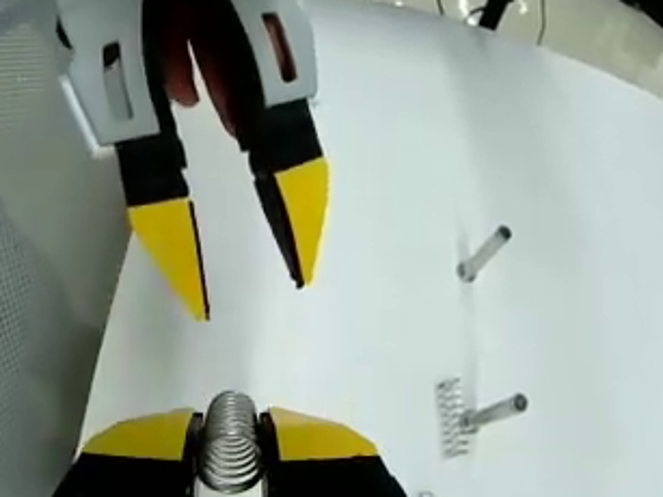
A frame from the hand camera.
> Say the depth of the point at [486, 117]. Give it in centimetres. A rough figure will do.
Roughly 45 centimetres from the viewpoint.
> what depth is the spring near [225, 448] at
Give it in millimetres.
Roughly 102 millimetres from the viewpoint.
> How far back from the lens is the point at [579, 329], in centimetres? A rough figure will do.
34 centimetres, roughly.
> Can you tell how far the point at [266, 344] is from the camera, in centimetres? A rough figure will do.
Depth: 28 centimetres.
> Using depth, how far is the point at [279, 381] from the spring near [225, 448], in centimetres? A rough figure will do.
My estimate is 17 centimetres.
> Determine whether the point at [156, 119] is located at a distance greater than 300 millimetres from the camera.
no
